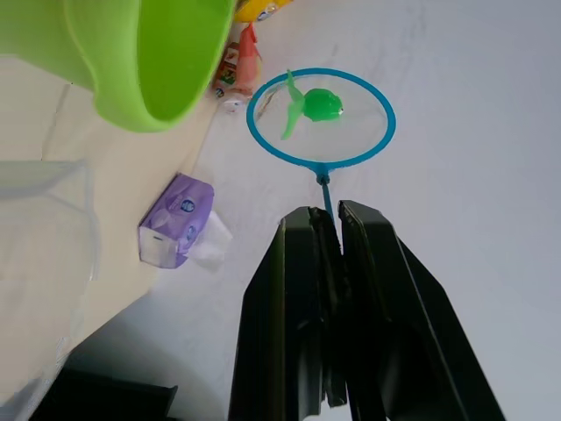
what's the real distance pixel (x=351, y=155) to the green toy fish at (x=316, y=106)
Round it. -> 3cm
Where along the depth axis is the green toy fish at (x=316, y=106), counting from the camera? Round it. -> 17cm
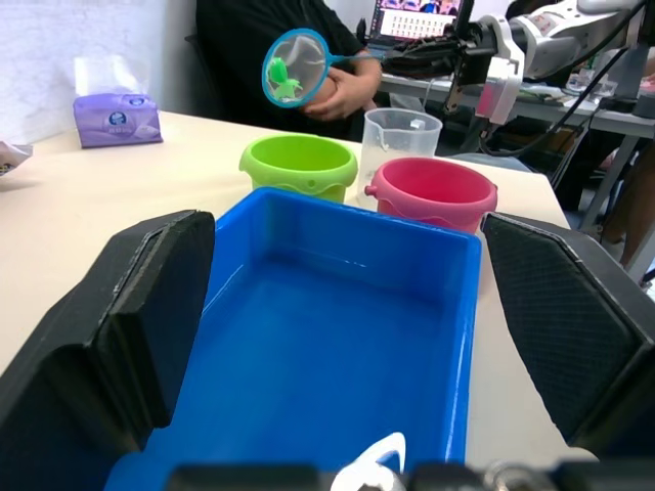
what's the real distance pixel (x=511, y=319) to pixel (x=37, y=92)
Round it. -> 73cm
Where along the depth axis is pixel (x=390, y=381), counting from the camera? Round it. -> 25cm
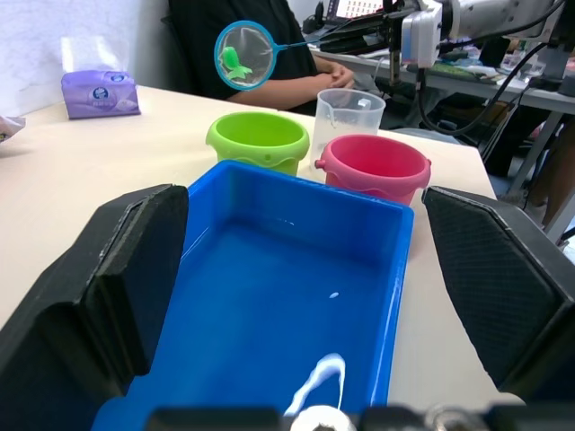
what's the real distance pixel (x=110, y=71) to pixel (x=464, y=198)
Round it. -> 68cm
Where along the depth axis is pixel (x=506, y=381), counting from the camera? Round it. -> 7cm
